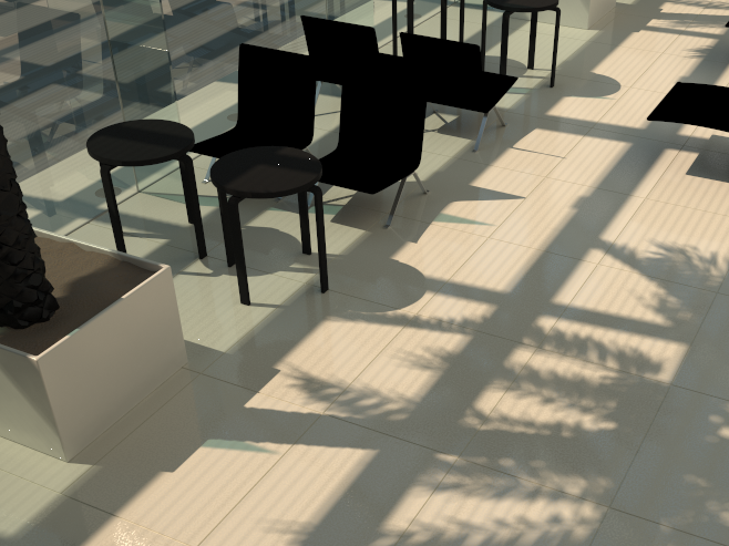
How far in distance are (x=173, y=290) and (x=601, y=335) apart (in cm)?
254

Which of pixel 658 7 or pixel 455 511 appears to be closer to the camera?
pixel 455 511

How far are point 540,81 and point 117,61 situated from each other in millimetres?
4241

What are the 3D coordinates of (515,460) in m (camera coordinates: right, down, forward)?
(0.78, 0.96, 4.88)

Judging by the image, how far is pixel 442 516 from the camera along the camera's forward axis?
4.55 metres

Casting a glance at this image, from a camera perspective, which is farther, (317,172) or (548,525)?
(317,172)

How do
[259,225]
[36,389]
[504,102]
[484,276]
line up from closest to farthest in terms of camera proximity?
[36,389] → [484,276] → [259,225] → [504,102]

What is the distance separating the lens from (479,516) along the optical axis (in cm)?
454

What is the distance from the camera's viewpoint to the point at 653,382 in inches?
213

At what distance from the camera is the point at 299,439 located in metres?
5.09

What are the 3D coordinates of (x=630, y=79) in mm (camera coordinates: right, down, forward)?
(2621, -1885, 9696)

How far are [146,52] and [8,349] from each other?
293 cm

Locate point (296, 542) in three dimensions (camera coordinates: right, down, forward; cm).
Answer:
(-32, 126, 444)

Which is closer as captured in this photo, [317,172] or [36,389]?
[36,389]

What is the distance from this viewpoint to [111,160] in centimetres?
633

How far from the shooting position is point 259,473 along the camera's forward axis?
4.87 metres

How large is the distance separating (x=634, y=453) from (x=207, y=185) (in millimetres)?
4219

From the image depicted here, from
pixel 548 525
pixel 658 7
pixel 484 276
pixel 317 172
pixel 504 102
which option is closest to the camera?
pixel 548 525

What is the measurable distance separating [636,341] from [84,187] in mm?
4024

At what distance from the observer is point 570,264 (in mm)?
6618

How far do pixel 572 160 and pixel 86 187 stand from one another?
3.80 m

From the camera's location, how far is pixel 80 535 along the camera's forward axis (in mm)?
4538

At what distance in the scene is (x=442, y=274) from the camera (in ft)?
21.5
